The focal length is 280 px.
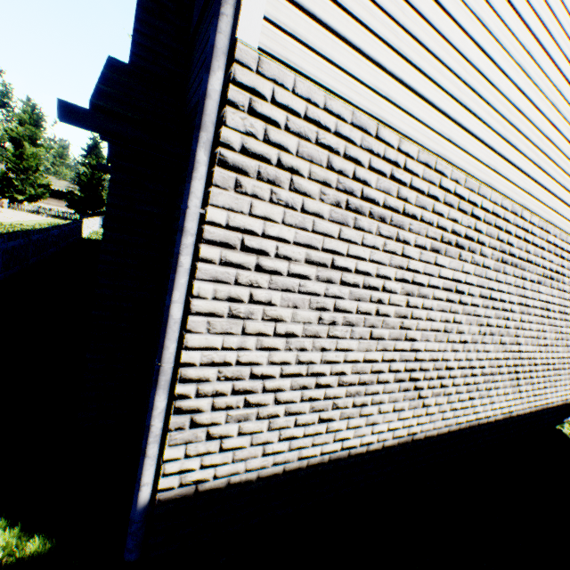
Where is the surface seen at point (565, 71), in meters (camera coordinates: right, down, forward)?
(3.24, -2.47, 3.30)

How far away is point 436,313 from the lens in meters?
3.11

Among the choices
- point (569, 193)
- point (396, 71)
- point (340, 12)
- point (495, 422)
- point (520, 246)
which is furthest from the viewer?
point (495, 422)

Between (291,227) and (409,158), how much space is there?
128 centimetres

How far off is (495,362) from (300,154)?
408 cm

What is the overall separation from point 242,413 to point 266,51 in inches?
96.0

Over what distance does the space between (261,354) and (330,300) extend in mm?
711

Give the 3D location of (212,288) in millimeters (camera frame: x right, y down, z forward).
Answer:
(-473, 20, 1855)

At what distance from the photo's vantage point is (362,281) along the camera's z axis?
2482 mm

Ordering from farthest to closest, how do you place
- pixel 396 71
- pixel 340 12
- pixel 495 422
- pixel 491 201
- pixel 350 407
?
pixel 495 422 → pixel 491 201 → pixel 350 407 → pixel 396 71 → pixel 340 12

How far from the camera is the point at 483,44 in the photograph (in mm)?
2564

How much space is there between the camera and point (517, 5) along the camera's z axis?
8.78ft

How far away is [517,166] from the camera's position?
10.6ft

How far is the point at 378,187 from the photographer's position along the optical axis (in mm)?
2338

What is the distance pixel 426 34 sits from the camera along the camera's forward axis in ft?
7.35

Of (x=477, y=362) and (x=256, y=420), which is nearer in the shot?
(x=256, y=420)

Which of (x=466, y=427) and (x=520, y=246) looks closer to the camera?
(x=520, y=246)

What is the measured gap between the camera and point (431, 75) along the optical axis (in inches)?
92.7

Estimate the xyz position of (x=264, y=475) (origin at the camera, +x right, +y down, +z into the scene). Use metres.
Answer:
(-0.17, 1.61, 2.42)

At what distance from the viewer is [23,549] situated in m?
2.13

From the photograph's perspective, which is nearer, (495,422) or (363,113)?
(363,113)

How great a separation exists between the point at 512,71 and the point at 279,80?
2.68 metres

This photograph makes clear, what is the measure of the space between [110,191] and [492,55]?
3852 millimetres
